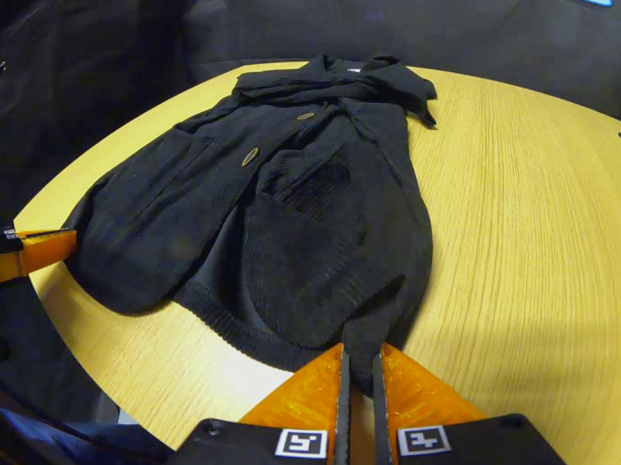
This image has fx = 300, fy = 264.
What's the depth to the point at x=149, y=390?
Approximately 14.2 centimetres.
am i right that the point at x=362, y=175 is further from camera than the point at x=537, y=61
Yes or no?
No.
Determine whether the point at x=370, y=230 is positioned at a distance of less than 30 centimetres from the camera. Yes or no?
Yes.
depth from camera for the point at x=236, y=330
Looks like 16.2 centimetres.
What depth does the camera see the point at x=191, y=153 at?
Estimated at 30.2 centimetres.
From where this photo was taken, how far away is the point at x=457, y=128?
32.0 centimetres or so.
